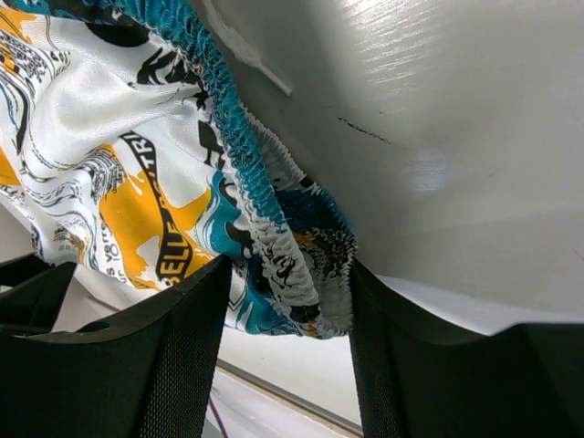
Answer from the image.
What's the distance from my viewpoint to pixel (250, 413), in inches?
19.5 in
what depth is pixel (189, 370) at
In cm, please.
9.4 cm
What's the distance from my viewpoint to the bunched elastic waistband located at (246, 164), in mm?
104 mm
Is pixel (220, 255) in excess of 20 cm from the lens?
no
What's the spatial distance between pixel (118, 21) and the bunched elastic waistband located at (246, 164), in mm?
53 mm
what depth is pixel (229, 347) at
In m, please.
0.355 m
